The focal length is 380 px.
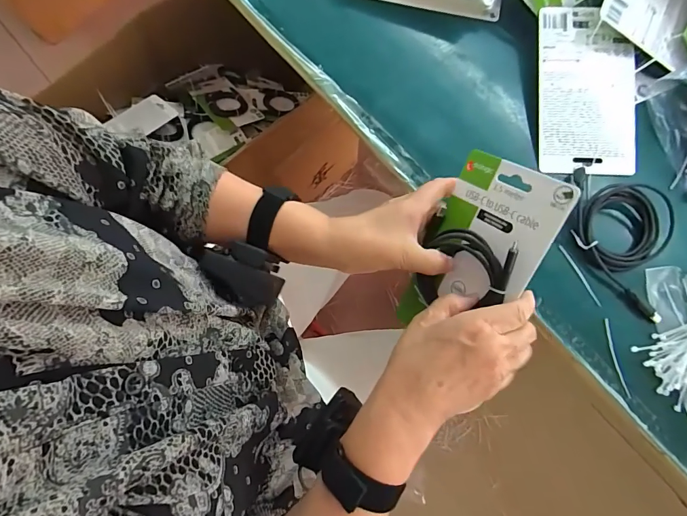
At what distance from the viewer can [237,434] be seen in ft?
0.845

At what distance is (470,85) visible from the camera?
41.7 centimetres

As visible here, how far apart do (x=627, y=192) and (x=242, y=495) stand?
0.438 m

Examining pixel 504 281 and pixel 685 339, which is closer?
pixel 504 281

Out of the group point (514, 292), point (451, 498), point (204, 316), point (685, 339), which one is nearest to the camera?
point (204, 316)

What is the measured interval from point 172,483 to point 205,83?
86.9 centimetres

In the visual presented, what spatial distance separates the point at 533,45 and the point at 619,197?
0.190m

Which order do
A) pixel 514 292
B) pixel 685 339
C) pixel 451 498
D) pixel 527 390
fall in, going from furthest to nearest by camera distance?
pixel 527 390
pixel 451 498
pixel 685 339
pixel 514 292

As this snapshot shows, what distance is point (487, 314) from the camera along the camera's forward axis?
0.285 m

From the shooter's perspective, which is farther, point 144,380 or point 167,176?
point 167,176

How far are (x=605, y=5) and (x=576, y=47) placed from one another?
40 mm

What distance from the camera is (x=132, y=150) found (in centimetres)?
31.9

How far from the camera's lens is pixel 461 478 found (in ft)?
3.385

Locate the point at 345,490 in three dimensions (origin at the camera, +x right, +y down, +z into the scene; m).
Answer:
(0.002, 0.163, 0.265)

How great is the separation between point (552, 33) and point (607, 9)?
0.050m

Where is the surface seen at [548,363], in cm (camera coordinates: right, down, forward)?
(60.8, 31.3, 111.2)

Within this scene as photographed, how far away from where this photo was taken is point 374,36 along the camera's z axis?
442mm

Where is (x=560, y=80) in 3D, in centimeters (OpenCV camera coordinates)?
(23.2, -18.9, 40.2)

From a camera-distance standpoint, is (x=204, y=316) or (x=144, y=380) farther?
(x=204, y=316)

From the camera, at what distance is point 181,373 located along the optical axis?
0.237m

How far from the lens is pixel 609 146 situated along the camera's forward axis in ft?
1.304

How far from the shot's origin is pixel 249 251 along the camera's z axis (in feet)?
1.075

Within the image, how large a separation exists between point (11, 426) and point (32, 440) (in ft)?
0.037
